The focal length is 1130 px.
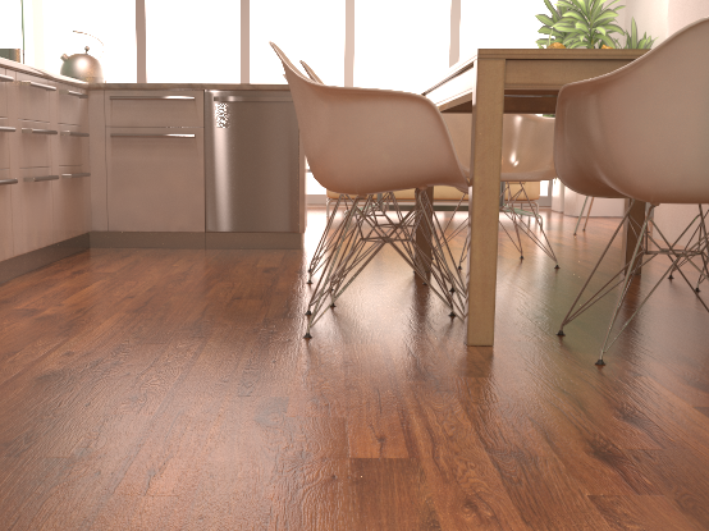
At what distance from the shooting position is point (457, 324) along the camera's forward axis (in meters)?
3.62

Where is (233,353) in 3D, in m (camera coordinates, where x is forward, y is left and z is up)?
(3.03, 0.33, -0.24)

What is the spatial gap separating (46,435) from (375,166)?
58.3 inches

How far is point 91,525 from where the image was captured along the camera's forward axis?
160cm

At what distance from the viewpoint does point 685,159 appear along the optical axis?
2.91 meters

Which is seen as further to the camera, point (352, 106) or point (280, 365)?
point (352, 106)

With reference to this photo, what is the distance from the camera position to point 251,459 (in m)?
1.97

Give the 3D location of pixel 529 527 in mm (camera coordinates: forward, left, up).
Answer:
(1632, -255, -382)

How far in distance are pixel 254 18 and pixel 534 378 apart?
901cm

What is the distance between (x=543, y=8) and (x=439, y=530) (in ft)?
33.6

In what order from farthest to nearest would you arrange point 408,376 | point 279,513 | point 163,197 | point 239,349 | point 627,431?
point 163,197, point 239,349, point 408,376, point 627,431, point 279,513

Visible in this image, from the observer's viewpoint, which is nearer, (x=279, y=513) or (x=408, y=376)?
(x=279, y=513)

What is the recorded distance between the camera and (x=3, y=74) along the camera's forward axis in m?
4.45

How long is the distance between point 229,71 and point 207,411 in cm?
927

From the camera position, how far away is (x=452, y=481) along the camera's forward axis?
1.86m

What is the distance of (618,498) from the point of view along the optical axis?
1.79m

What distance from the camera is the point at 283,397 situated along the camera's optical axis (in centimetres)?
249

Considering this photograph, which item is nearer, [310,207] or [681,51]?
[681,51]

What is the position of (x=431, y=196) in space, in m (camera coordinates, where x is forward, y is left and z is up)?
(5.17, -0.35, 0.31)

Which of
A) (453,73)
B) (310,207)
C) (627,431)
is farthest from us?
(310,207)

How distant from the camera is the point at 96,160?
6.27 meters

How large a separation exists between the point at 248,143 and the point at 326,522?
4783 mm

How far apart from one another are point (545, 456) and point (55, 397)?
1.09m
